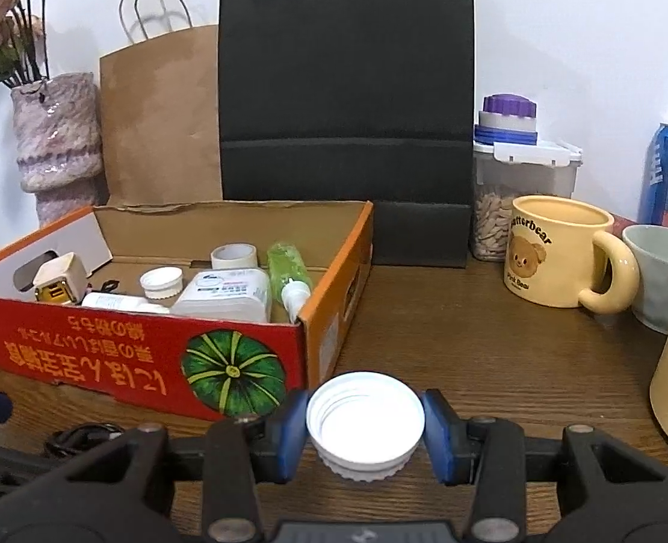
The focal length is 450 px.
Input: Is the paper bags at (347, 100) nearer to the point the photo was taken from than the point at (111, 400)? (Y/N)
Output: N
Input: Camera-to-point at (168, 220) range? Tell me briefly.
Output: 0.461m.
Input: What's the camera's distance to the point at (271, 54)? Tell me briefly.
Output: 0.408m, roughly.
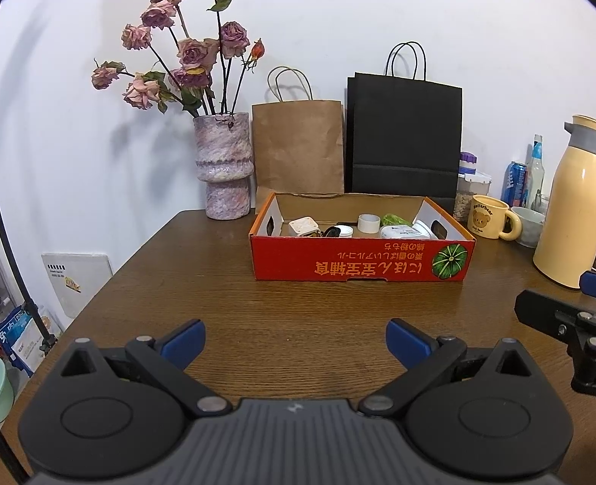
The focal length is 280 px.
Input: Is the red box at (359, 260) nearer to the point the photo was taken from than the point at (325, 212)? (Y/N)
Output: Y
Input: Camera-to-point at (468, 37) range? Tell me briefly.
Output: 0.518m.
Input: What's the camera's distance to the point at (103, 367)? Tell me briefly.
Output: 0.064m, roughly.
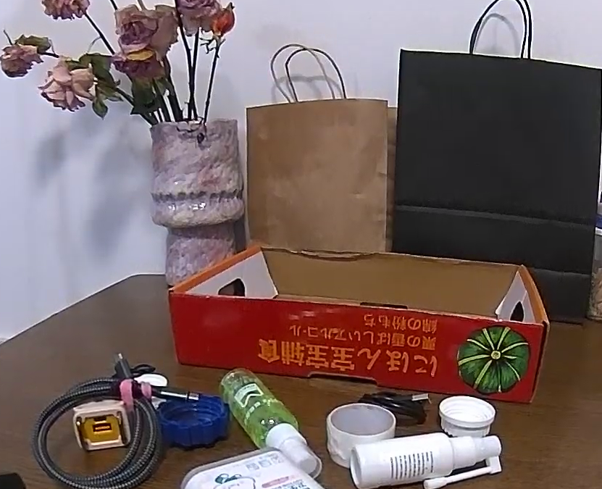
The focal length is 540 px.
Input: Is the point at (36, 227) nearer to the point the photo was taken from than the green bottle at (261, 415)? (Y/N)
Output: N
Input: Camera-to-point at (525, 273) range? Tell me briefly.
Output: 0.573m.
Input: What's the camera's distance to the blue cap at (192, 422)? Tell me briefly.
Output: 0.355m, roughly.
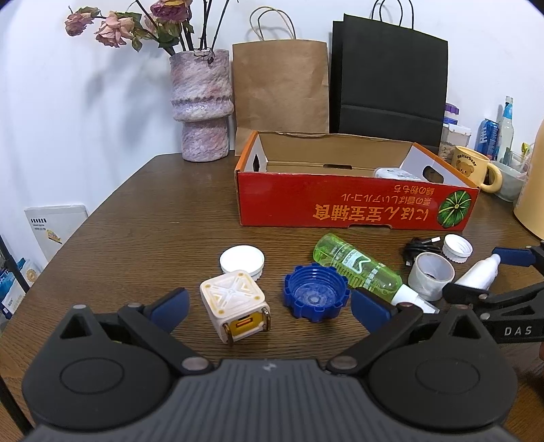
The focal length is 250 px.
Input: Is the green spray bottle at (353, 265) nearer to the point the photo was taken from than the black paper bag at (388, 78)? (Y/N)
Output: Y
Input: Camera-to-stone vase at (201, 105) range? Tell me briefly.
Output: 0.447m.
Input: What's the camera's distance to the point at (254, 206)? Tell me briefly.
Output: 0.294m, roughly.
